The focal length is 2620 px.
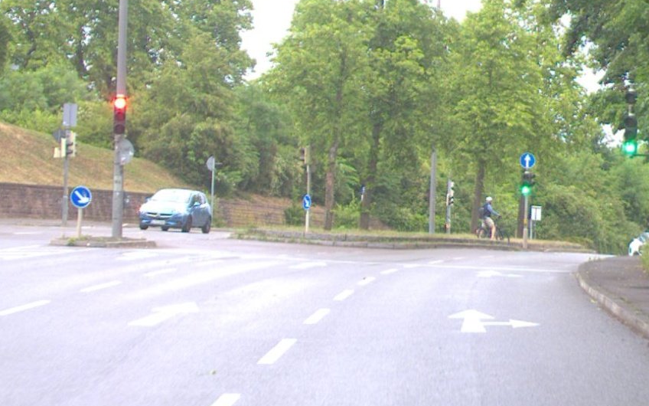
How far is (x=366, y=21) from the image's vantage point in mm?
78635

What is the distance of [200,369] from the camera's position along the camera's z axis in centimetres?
1895

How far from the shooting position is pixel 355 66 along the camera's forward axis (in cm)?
7877

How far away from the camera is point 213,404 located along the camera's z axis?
16300 mm

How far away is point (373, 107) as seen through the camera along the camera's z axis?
78.9 metres

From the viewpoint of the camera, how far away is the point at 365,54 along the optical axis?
258 ft

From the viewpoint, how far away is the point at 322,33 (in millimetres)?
78148

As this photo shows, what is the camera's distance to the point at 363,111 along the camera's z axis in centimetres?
7867
